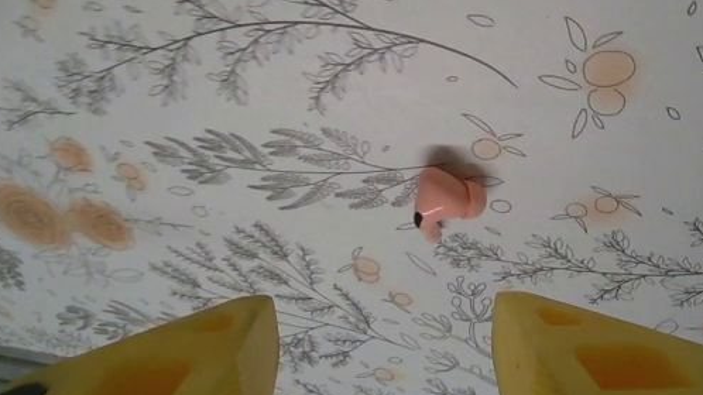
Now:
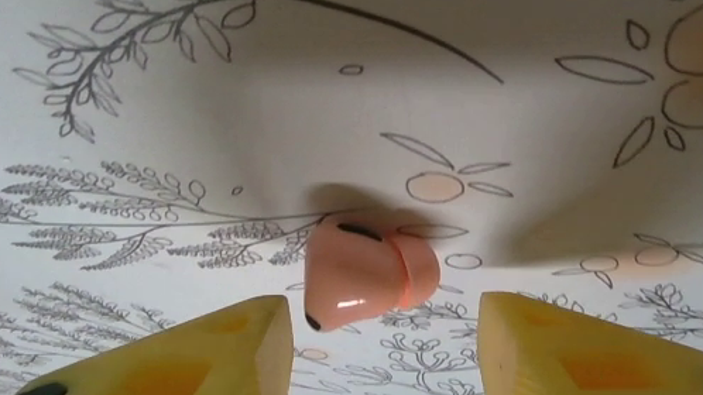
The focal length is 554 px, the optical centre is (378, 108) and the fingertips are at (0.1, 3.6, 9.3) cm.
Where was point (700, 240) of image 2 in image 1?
[628, 192]
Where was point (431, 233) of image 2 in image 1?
[484, 182]
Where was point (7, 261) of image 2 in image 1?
[237, 201]
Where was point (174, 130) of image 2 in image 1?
[364, 109]
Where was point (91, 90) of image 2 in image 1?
[333, 85]
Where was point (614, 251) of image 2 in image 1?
[583, 200]
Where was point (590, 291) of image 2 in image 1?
[574, 235]
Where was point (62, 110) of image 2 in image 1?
[315, 95]
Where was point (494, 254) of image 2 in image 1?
[518, 200]
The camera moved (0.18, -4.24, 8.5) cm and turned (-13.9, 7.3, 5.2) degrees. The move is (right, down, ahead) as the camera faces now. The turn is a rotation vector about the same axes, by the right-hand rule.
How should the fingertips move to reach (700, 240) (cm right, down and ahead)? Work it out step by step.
In image 1: (628, 192)
Lens distortion: small
Corrected for the turn = (628, 192) rotated by (13.9, -7.3, -5.2) degrees = (547, 37)
Parallax in y = 37 - 240 = -203 px
Pixels from centre = 37 - 108 = -71 px
Depth = (focal length · move down - pixels from centre · move ahead) / parallax = (554 · (-4.24) - (-71) · 8.5) / (-203) = (-2348.96 - (-603.5)) / (-203) = -1745.46 / (-203) = 8.6 cm
Right of the camera = (x - centre x) · depth / focal length = (700 - 378) · 8.6 / 554 = 5.0 cm
Down from the camera = (y - centre y) · depth / focal length = (240 - 108) · 8.6 / 554 = 2.0 cm
Offset = (right, down, depth) - fingertips = (5.0, 2.0, 8.6) - (0.1, 3.6, 9.3) = (4.9, -1.6, -0.7) cm
Between the fingers? maybe
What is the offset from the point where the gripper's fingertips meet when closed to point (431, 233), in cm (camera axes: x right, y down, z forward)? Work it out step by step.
In image 1: (484, 182)
Lens distortion: small
Corrected for the turn = (484, 182) rotated by (13.9, -7.3, -5.2) degrees = (412, 40)
Parallax in y = 40 - 233 = -193 px
Pixels from centre = 40 - 108 = -68 px
Depth = (focal length · move down - pixels from centre · move ahead) / parallax = (554 · (-4.24) - (-68) · 8.5) / (-193) = (-2348.96 - (-578)) / (-193) = -1770.96 / (-193) = 9.2 cm
Right of the camera = (x - centre x) · depth / focal length = (431 - 378) · 9.2 / 554 = 0.9 cm
Down from the camera = (y - centre y) · depth / focal length = (233 - 108) · 9.2 / 554 = 2.1 cm
Offset = (right, down, depth) - fingertips = (0.9, 2.1, 9.2) - (0.1, 3.6, 9.3) = (0.8, -1.5, -0.1) cm
Between the fingers? maybe
